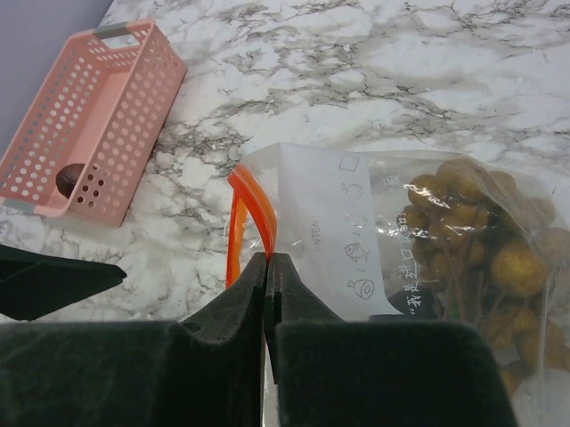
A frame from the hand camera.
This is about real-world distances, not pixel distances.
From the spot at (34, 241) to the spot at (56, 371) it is 64.2 centimetres.
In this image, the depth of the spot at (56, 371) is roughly 3.1 centimetres.
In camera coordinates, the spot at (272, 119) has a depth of 43.0 centimetres.
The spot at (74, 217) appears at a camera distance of 52.6 centimetres.
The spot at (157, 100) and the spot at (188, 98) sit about 4.5 centimetres from each other.
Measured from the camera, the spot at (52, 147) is 55.9 centimetres away.
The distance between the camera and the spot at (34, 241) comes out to 54.8 centimetres.
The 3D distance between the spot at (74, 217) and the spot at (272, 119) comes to 34.1 centimetres.
